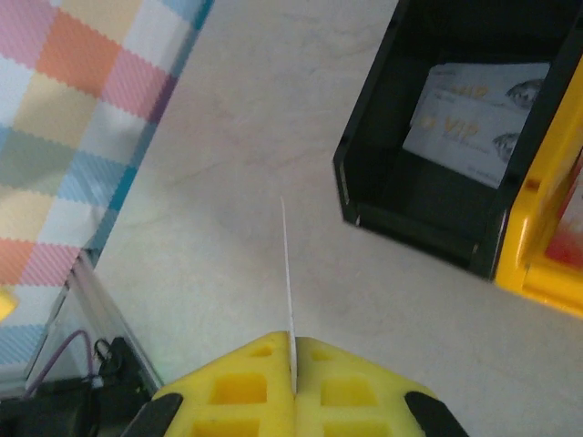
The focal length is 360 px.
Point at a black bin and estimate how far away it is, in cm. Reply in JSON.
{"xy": [397, 195], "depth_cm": 30.6}
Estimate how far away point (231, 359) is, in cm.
7.6
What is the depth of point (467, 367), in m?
0.256
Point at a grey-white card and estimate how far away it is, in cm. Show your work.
Pixel: (468, 136)
Endpoints: (450, 168), (477, 100)
Size in pixels = √((477 - 450)² + (168 - 100)²) = 73 px
Real size ≈ 5.6 cm
Distance = focal length × real size / size in pixels = 360 × 5.6 / 73 = 27.6 cm
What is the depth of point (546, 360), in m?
0.231
